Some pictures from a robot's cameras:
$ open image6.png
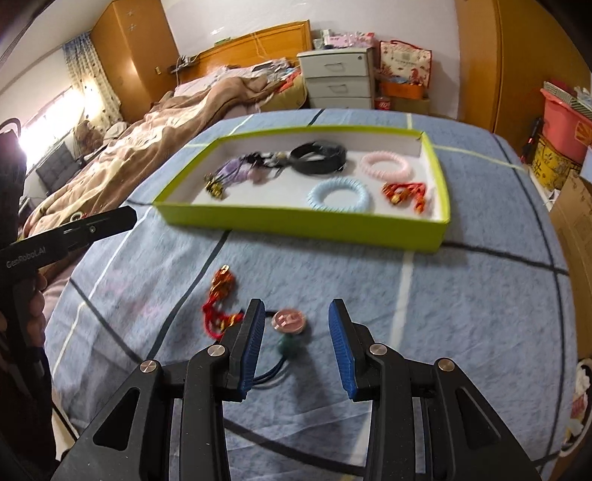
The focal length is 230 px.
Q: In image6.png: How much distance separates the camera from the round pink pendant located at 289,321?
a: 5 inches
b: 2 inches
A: a: 5 inches
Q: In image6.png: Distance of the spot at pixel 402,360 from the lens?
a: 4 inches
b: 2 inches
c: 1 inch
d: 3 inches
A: d: 3 inches
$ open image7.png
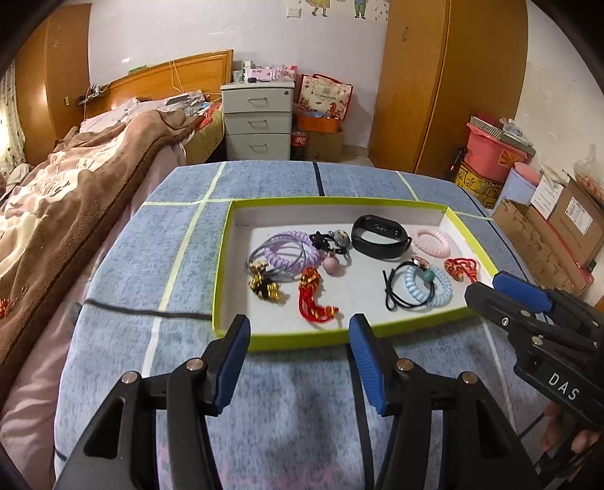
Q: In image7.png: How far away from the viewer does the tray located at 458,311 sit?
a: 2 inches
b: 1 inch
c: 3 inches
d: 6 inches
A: d: 6 inches
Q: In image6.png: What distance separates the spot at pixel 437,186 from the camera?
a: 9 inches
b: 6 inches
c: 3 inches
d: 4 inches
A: b: 6 inches
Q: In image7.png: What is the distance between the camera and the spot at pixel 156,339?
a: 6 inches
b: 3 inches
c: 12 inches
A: a: 6 inches
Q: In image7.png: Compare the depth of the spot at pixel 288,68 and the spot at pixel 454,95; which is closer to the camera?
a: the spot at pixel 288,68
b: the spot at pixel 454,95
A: b: the spot at pixel 454,95
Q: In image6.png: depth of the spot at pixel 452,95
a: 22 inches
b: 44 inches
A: b: 44 inches
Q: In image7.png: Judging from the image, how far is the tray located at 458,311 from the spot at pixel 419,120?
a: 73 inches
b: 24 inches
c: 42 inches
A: c: 42 inches
